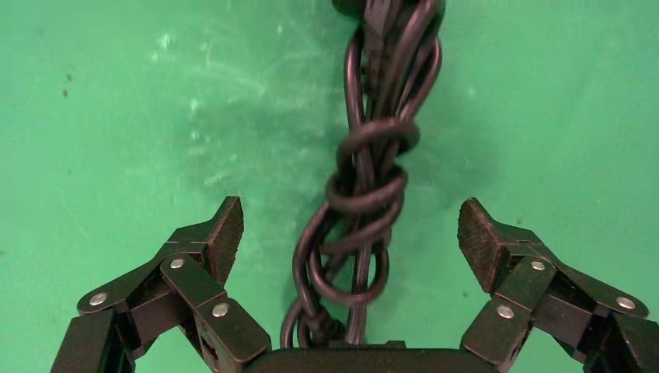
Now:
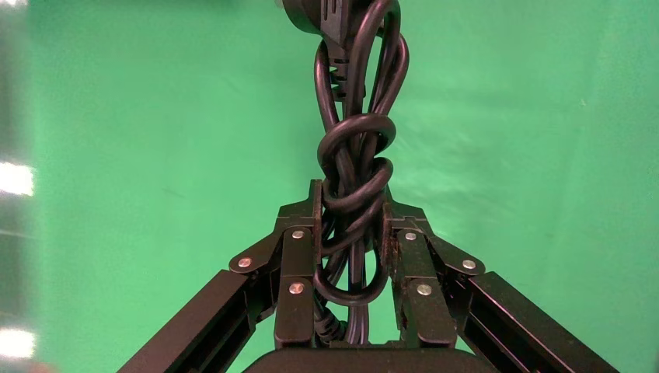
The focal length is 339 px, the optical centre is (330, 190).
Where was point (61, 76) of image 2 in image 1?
out of view
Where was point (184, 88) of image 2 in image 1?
out of view
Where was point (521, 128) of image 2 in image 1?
[510, 29]
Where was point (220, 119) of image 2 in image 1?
out of view
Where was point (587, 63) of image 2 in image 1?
out of view
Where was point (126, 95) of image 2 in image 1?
out of view
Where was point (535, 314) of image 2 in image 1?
on the gripper
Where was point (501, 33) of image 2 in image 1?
out of view
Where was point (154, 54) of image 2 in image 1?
out of view
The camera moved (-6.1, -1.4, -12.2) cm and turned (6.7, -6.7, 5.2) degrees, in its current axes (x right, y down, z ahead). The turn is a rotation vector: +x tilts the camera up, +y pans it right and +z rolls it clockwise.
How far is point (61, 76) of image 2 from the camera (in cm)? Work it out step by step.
Same point in image 1: out of view, so can't triangulate
Depth ~ 28.7 cm
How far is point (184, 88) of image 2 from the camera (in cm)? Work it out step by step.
Same point in image 1: out of view, so can't triangulate
Depth ~ 28.4 cm
